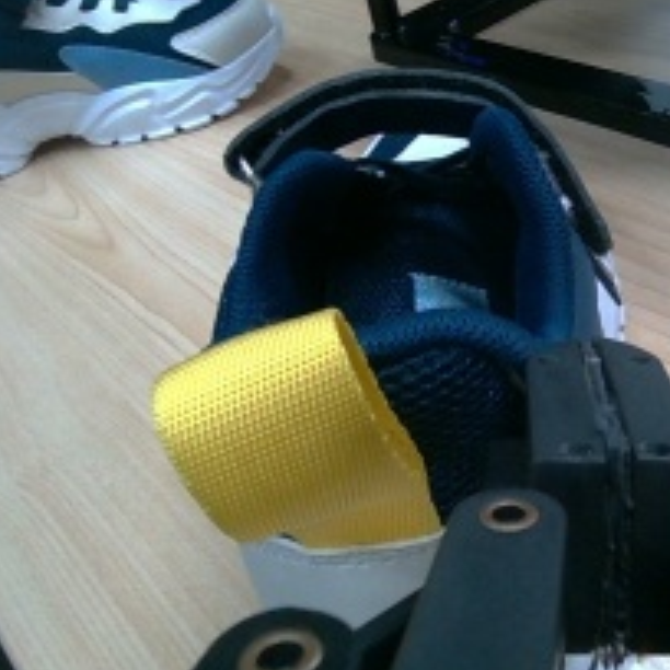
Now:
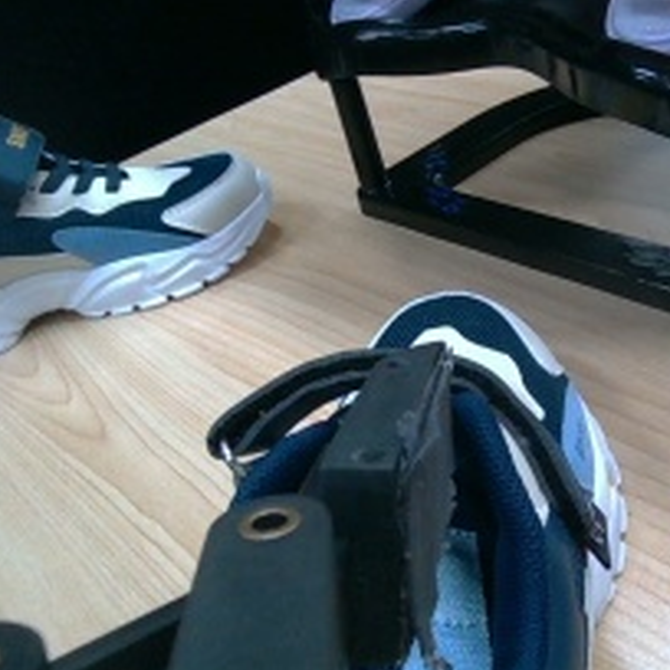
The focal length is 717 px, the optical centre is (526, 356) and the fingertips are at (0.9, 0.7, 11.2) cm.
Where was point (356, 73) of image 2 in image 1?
out of view
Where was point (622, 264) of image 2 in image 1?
[635, 102]
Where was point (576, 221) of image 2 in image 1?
[590, 64]
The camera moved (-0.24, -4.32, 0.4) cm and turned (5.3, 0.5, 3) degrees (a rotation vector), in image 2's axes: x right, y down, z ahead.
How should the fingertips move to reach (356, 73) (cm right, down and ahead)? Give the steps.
Match in image 1: out of view, so can't triangulate
Estimated depth ≈ 32.4 cm
Right of the camera = (x - centre x) * depth / focal length = (356 - 526) * 32.4 / 717 = -7.7 cm
Down from the camera = (y - centre y) * depth / focal length = (73 - 356) * 32.4 / 717 = -12.8 cm
Offset = (right, down, depth) - fingertips = (-7.7, -12.8, 32.4) - (0.9, 0.7, 11.2) = (-8.6, -13.5, 21.2) cm
Would closing now pinch that exact spot? no
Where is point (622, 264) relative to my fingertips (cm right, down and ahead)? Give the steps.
Match in image 1: (635, 102)
Lens distortion: small
With the camera's turn undone = (635, 102) rotated by (-5.3, -0.5, -3) degrees = (614, 170)
Disparity in y = 170 - 264 = -94 px
Pixels from centre = 170 - 356 = -186 px
Depth = (focal length * move down - pixels from centre * move ahead) / disparity = (717 * (-4.32) - (-186) * 0.4) / (-94) = (-3097.44 - (-74.4)) / (-94) = -3023.04 / (-94) = 32.2 cm
Right of the camera = (x - centre x) * depth / focal length = (622 - 526) * 32.2 / 717 = 4.3 cm
Down from the camera = (y - centre y) * depth / focal length = (264 - 356) * 32.2 / 717 = -4.1 cm
Offset = (right, down, depth) - fingertips = (4.3, -4.1, 32.2) - (0.9, 0.7, 11.2) = (3.4, -4.8, 21.0) cm
Would closing now pinch that exact spot? no
